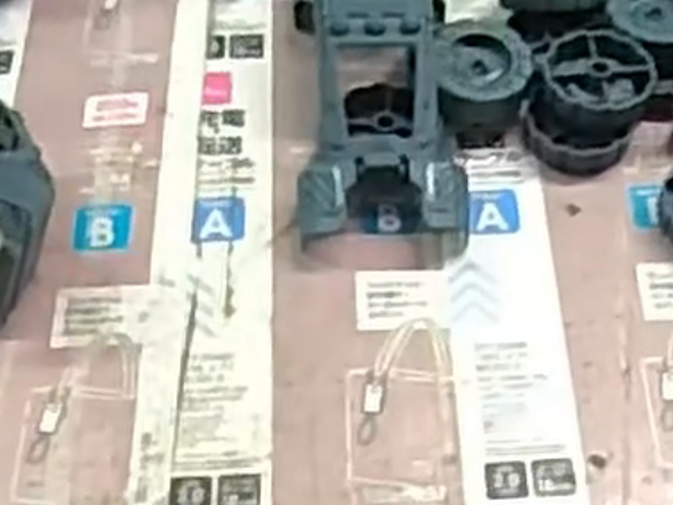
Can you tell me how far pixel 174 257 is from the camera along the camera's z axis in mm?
438

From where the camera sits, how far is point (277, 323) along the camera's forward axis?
42.0 centimetres

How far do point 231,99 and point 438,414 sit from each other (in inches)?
6.14

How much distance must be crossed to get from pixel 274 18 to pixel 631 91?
146 millimetres

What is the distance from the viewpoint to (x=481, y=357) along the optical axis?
41.0 centimetres

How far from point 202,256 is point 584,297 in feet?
0.428

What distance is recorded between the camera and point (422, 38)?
0.450 meters

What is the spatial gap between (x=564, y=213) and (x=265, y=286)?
109 millimetres

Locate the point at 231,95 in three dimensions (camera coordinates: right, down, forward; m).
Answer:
(-0.039, -0.058, 0.484)

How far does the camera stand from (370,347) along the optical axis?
1.353 feet

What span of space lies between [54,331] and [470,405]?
13.8cm

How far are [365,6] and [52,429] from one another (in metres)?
0.178

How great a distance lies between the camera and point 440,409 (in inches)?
15.65

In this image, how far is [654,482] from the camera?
0.378 m

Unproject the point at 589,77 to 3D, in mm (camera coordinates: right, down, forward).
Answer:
(91, -62, 454)

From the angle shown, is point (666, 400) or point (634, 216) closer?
point (666, 400)

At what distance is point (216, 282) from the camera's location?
431 mm

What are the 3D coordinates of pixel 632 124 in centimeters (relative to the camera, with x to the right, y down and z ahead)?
(10.8, -4.7, 45.9)

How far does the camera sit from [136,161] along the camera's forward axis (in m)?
0.465
